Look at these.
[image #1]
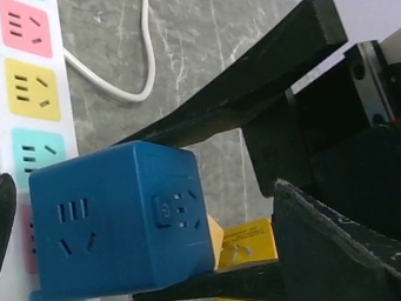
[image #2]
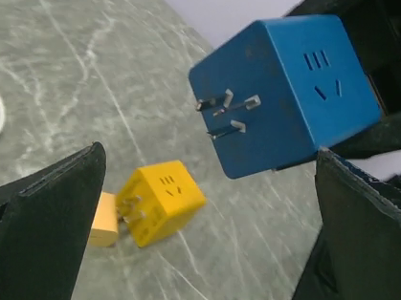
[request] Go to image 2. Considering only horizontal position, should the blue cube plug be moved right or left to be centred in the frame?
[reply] left
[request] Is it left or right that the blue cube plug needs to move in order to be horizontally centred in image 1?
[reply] right
